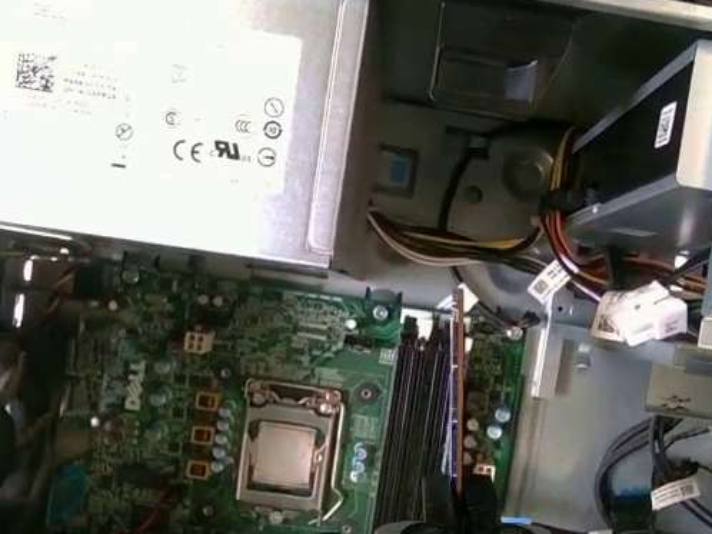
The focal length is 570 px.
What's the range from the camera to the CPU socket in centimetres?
Looks like 29.8 cm.
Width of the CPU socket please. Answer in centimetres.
Best guess: 5.1 cm.
